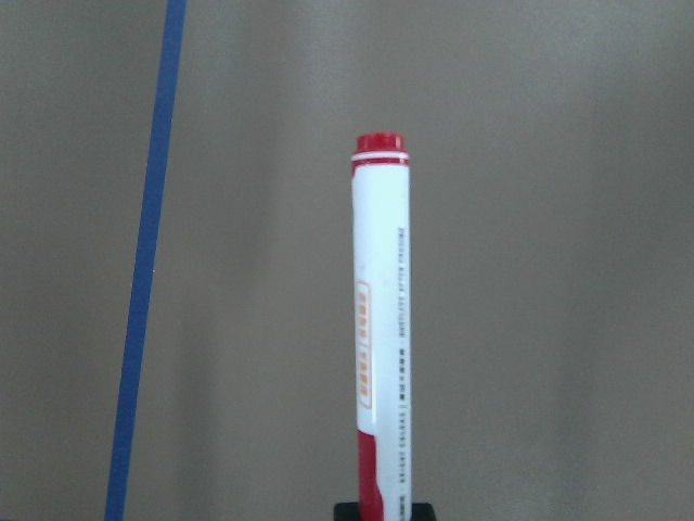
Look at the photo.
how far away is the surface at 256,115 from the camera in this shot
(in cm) 27 cm
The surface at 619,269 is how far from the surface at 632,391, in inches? 3 in
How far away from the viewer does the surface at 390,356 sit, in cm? 12 cm
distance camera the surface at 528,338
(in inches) 11 in
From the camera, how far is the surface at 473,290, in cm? 28 cm
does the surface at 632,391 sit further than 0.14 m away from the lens Yep
